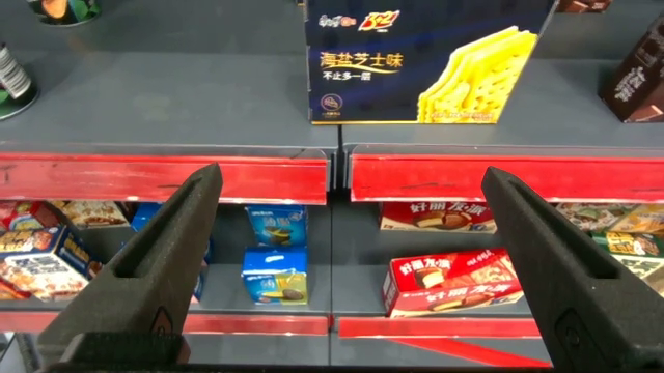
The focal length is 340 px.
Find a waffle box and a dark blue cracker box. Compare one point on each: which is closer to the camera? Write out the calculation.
Waffle box: pixel (418, 61), depth ≈ 23.7 cm
Dark blue cracker box: pixel (277, 219), depth ≈ 58.8 cm
Compare the depths: 23.7 < 58.8
Answer: waffle box
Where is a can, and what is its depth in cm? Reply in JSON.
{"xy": [19, 91], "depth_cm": 29.7}
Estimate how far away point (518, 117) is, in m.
0.287
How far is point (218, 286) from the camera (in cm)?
62.6
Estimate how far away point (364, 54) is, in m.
0.232
